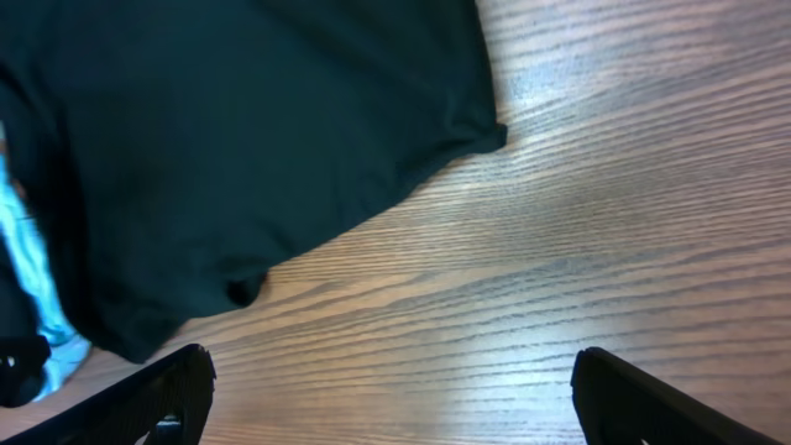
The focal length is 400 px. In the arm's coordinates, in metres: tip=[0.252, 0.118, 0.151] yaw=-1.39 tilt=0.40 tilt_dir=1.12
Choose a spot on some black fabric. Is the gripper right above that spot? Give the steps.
Black fabric: pixel (226, 125)
Going straight down, the gripper lands at: (478, 228)
Offset right in the picture: about -0.188 m
Offset up in the picture: about 0.063 m
Picture right, in the arm's axes = (cos(yaw), sin(yaw)) = (cos(-1.39), sin(-1.39)) = (0.180, -0.984)
Picture up, in the arm's axes = (-sin(yaw), cos(yaw)) = (0.984, 0.180)
Move = offset right * picture right + offset up * picture up = -0.188 * (0.180, -0.984) + 0.063 * (0.984, 0.180) = (0.028, 0.196) m
Goal = tip + move = (0.252, 0.118) + (0.028, 0.196) = (0.280, 0.314) m
Distance to move = sqrt(0.028^2 + 0.196^2) = 0.198 m
Lined up (within 0.02 m)? 0.198 >= 0.02, so no
